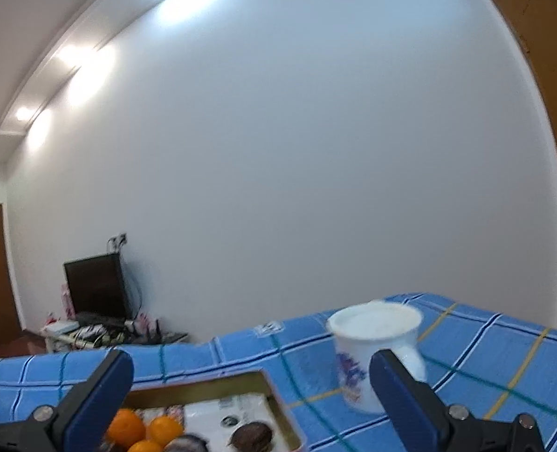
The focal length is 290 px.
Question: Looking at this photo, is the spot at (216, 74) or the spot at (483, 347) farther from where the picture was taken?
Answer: That's the spot at (216, 74).

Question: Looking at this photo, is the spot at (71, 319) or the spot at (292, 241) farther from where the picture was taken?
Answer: That's the spot at (71, 319).

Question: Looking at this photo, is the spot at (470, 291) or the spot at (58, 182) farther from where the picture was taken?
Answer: That's the spot at (58, 182).

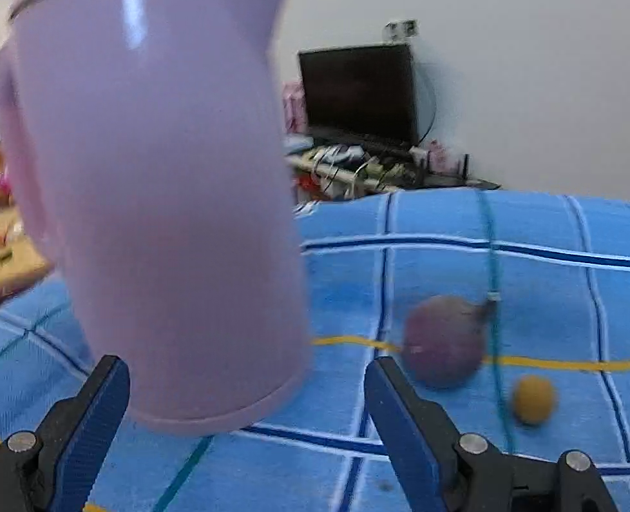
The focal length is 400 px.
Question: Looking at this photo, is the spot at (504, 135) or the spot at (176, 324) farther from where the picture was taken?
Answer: That's the spot at (504, 135).

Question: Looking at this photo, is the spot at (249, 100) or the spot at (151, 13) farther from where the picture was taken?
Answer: That's the spot at (249, 100).

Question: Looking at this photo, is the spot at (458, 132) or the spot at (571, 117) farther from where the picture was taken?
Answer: That's the spot at (458, 132).

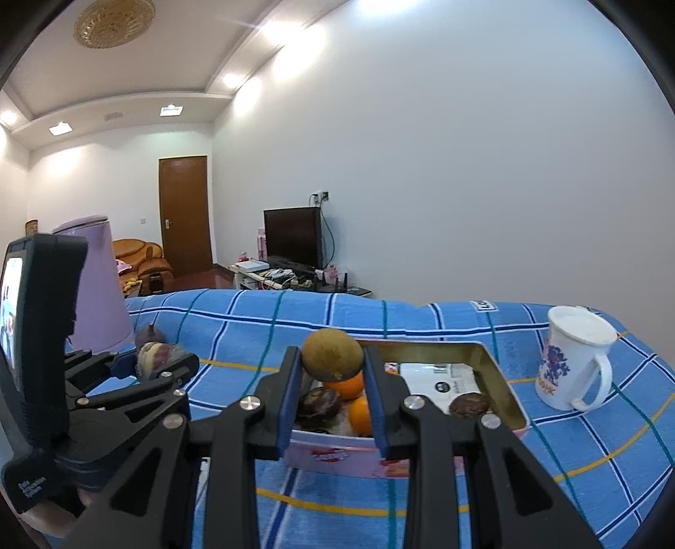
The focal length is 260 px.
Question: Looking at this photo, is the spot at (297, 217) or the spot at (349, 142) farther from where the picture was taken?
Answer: That's the spot at (297, 217).

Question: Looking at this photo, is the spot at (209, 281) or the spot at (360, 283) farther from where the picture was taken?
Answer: That's the spot at (209, 281).

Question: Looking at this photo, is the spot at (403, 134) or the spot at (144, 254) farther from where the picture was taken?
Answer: That's the spot at (144, 254).

